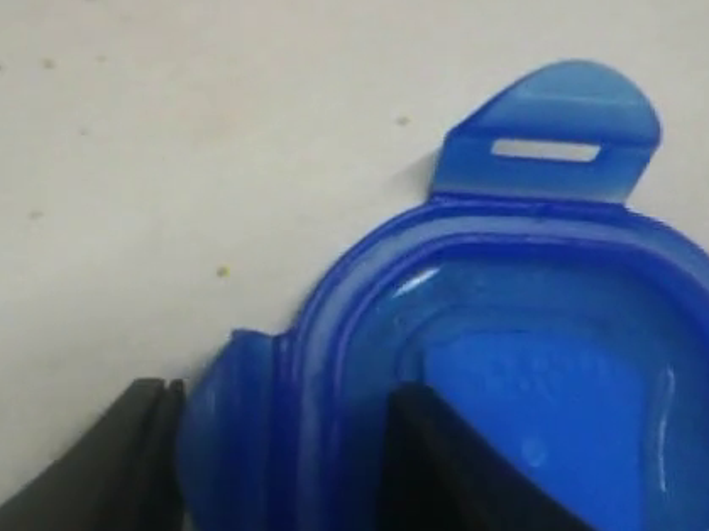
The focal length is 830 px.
the spot at (344, 102) depth from viewpoint (mm) = 148
range to the spot at (593, 210) (mm) = 142
distance from camera to the spot at (450, 281) (mm) = 137
range to the spot at (667, 376) (mm) = 140
